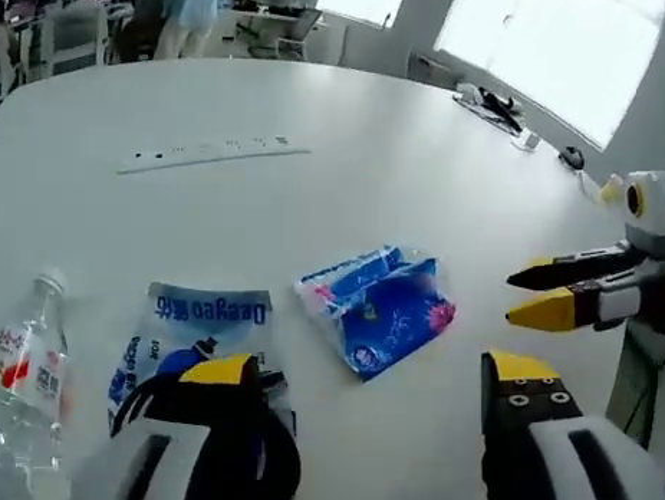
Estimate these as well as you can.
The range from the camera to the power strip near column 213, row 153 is 391 mm.
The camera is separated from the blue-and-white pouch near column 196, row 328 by 208 mm.
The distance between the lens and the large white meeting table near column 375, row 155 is 507 mm.
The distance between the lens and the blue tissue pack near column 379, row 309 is 267 mm.
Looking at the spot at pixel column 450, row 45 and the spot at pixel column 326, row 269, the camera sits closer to the spot at pixel column 326, row 269.
